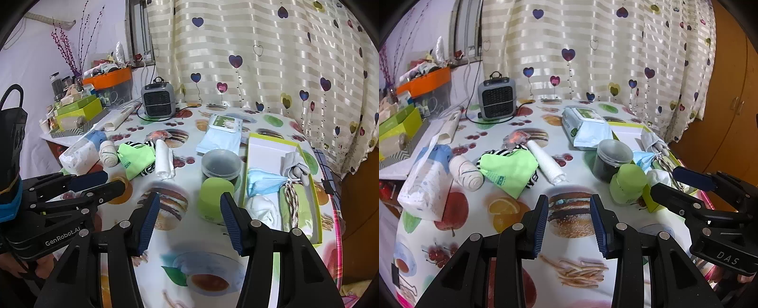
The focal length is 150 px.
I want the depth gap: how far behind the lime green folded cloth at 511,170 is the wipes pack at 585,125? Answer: 6.7 cm
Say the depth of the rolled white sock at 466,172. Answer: 19.8 cm
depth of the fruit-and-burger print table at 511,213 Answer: 20.6 cm
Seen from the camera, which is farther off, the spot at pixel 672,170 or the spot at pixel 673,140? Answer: The spot at pixel 673,140
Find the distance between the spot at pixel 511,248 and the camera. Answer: 6.0 cm
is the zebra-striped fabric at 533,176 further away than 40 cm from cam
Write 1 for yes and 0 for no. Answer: 0
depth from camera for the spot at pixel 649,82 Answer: 65.0 cm
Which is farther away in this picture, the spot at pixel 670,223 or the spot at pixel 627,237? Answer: The spot at pixel 670,223
